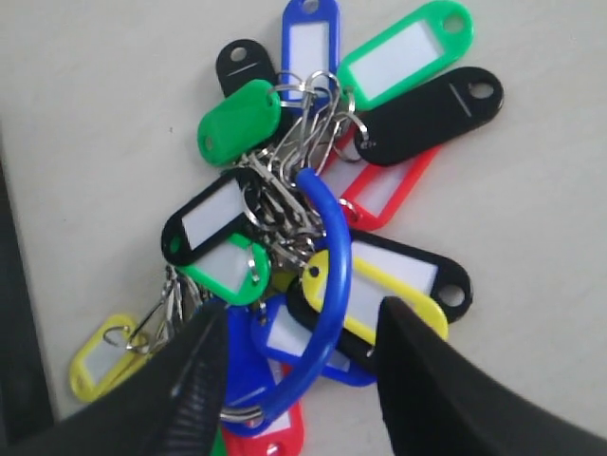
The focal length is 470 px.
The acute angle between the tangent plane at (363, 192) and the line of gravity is 71°.
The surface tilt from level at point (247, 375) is 44°.
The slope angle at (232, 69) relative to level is 11°.
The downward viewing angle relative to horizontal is 65°.
